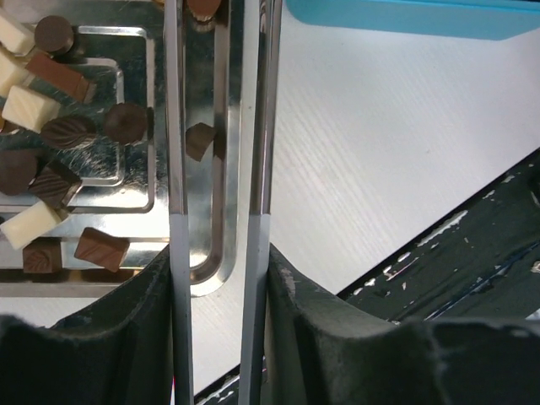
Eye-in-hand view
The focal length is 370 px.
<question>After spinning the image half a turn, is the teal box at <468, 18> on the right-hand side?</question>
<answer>no</answer>
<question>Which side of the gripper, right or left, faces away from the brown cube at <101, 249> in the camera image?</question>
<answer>right</answer>
